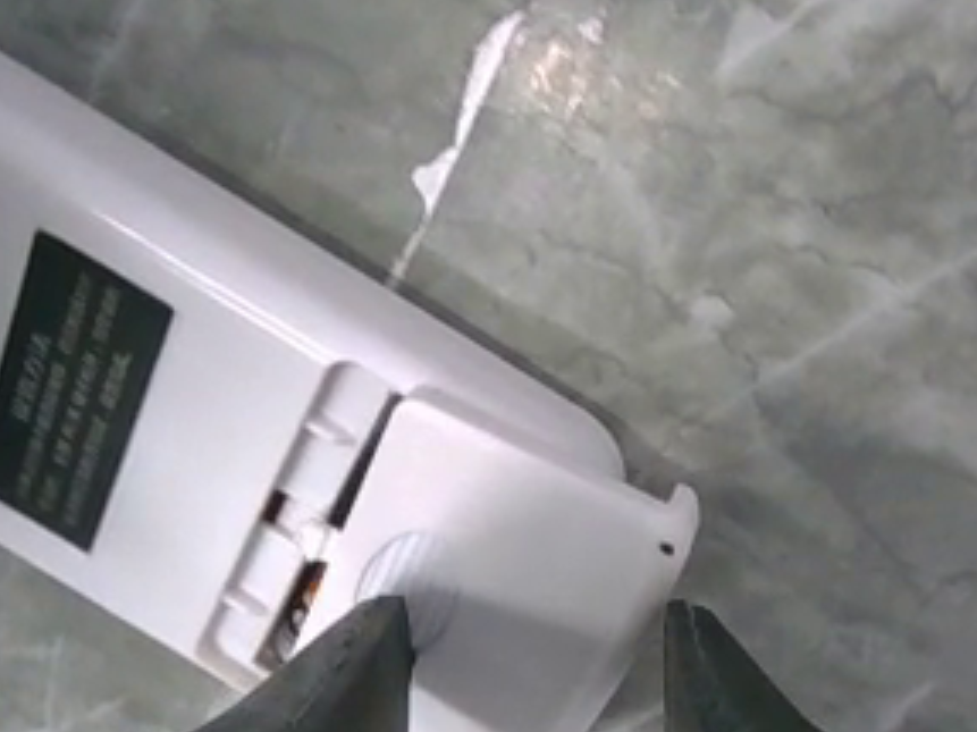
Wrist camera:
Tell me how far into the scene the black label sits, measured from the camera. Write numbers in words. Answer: Fifteen centimetres.
